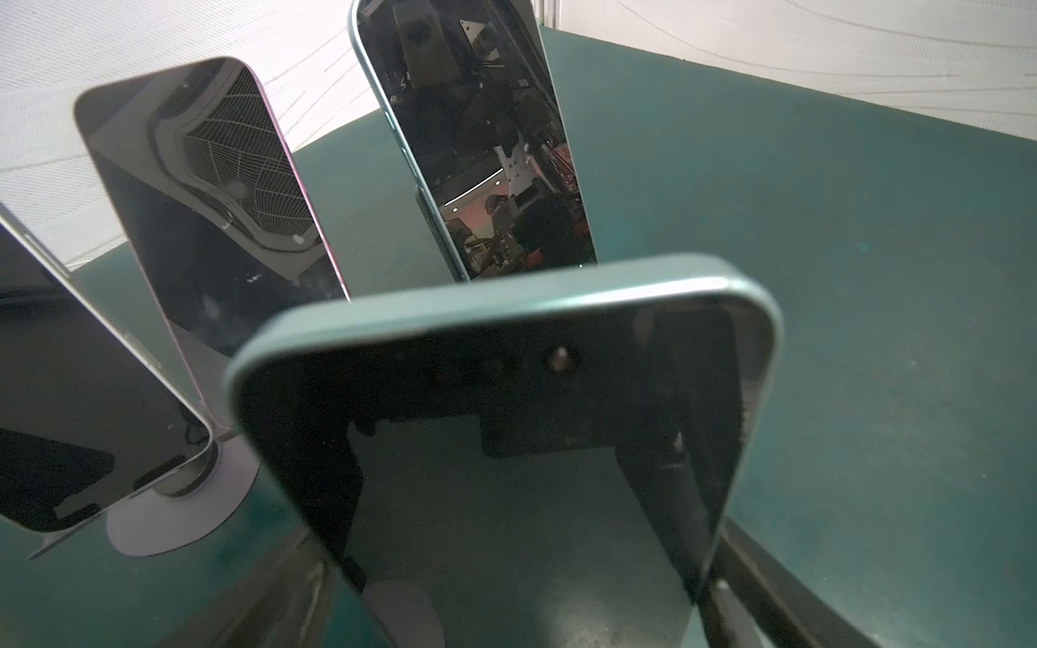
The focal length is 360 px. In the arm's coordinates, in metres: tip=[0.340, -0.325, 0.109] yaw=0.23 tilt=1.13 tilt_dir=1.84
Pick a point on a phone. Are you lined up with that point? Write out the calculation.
Phone: pixel (451, 57)
Spot straight below the gripper: (509, 519)
Offset right in the picture ≈ -0.015 m
Offset up in the picture ≈ 0.128 m
Picture right, in the arm's axes = (cos(yaw), sin(yaw)) = (cos(0.23), sin(0.23)) = (0.974, 0.228)
Picture up, in the arm's axes = (-sin(yaw), cos(yaw)) = (-0.228, 0.974)
Move = offset right × picture right + offset up × picture up = -0.015 × (0.974, 0.228) + 0.128 × (-0.228, 0.974) = (-0.044, 0.121) m
Goal = tip + move = (0.340, -0.325) + (-0.044, 0.121) = (0.296, -0.204) m
Distance to move = √((-0.044)² + 0.121²) = 0.129 m
Lined up (within 0.02 m)? 0.129 ≥ 0.02, so no
